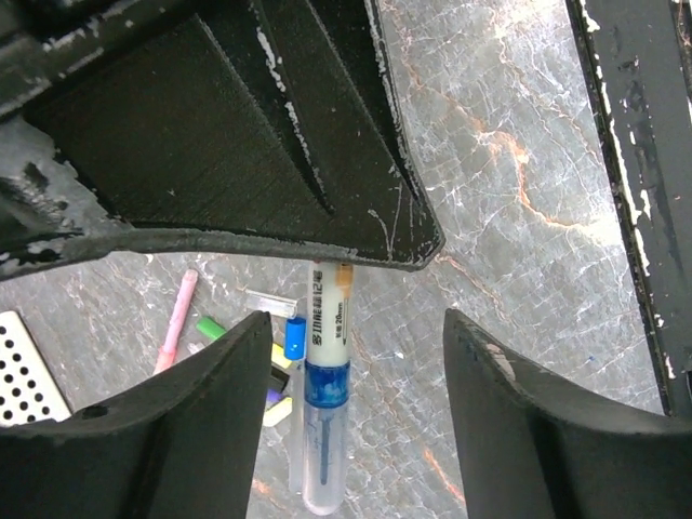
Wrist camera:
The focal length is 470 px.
<question>depth of pixel (136, 258)
Options: 0.695 metres | 0.409 metres</question>
<answer>0.409 metres</answer>
<question>I want the one farther from the camera, pixel (195, 271) or pixel (388, 169).
Options: pixel (388, 169) | pixel (195, 271)</question>
<answer>pixel (195, 271)</answer>
<question>How far is pixel (443, 482) from where the picture was taken?
Options: 0.361 metres | 0.679 metres | 0.192 metres | 1.277 metres</question>
<answer>0.361 metres</answer>
<question>Let me know the depth of pixel (342, 321).
Options: 0.060 metres | 0.114 metres</question>
<answer>0.114 metres</answer>
<question>Relative to the camera, is pixel (316, 448) farther off than pixel (74, 182)?
Options: Yes | No</question>
<answer>Yes</answer>
